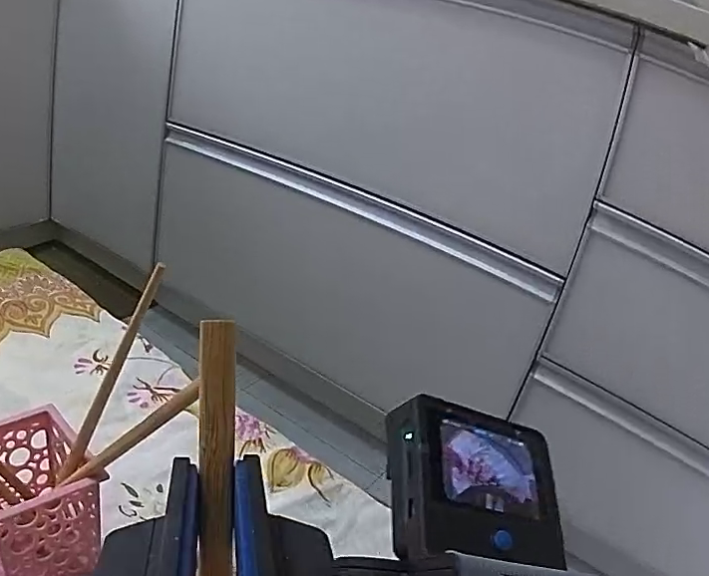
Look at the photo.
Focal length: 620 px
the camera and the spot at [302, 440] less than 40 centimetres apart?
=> no
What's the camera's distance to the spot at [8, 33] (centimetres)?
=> 102.9
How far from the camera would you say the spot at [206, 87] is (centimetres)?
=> 96.2
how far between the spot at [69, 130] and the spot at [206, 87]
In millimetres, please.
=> 433
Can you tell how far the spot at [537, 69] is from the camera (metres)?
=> 0.690
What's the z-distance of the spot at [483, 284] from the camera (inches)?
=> 31.8
